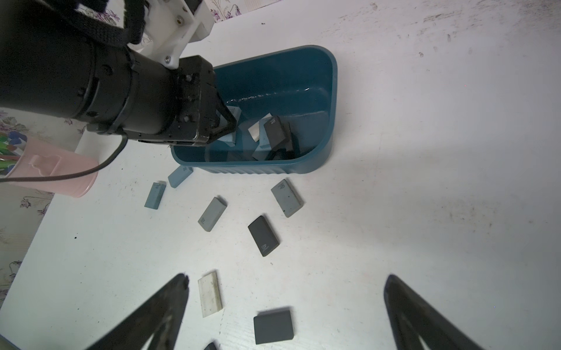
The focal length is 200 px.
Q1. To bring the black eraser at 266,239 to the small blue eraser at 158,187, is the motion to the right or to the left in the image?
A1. left

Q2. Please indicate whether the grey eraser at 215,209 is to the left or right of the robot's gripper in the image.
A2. left

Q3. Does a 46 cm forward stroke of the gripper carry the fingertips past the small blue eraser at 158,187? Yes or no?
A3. yes

